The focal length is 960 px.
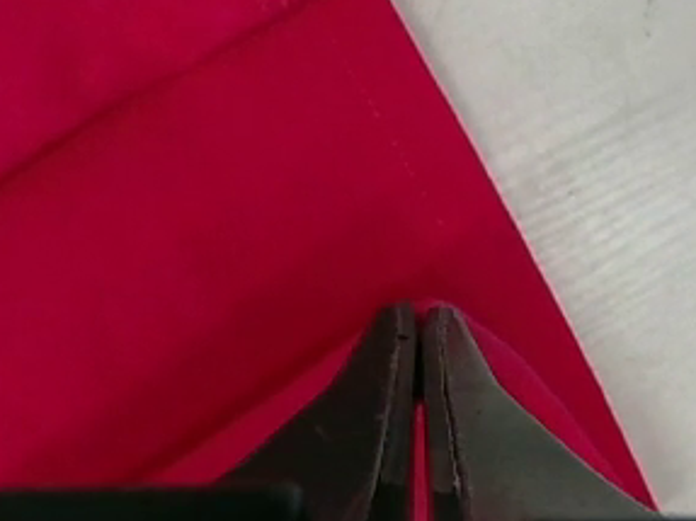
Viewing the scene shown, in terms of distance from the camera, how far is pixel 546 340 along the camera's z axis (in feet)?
0.669

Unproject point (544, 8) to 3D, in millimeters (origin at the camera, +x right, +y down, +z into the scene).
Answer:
(40, -51, 190)

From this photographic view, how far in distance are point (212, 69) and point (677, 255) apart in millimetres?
107

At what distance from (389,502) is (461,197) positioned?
0.397 ft

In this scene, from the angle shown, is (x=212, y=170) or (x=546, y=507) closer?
(x=546, y=507)

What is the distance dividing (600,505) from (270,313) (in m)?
0.132

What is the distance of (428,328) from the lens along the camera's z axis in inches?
5.43

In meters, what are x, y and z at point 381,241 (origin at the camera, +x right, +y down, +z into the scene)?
(0.007, -0.004, 0.199)

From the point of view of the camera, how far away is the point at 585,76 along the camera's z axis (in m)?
0.194

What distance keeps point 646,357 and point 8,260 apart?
0.453ft

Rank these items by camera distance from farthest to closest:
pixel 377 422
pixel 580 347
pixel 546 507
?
pixel 580 347
pixel 377 422
pixel 546 507

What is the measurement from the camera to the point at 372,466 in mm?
87

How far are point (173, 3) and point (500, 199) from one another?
75 mm

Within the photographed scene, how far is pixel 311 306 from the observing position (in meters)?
0.205

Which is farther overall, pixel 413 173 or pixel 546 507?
pixel 413 173

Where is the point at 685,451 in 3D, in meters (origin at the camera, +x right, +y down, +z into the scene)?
(0.078, 0.045, 0.218)

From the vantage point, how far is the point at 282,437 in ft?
0.315

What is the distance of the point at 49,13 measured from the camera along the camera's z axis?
183mm

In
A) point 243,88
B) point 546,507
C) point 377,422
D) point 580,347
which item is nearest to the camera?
point 546,507

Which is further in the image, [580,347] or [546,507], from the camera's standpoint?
[580,347]

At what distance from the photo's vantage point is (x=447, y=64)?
193mm

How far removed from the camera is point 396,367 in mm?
117

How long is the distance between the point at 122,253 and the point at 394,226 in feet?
0.183
